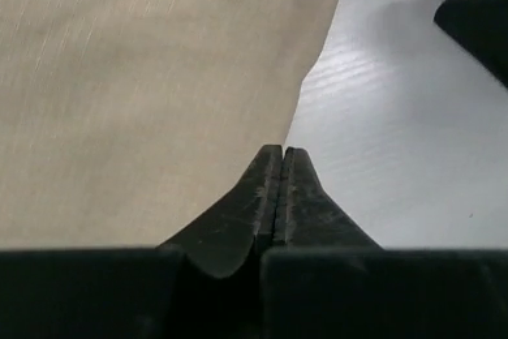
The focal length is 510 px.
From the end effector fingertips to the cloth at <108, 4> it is 12 cm.
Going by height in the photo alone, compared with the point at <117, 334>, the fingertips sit higher.
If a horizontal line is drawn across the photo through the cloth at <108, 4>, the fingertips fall below it.
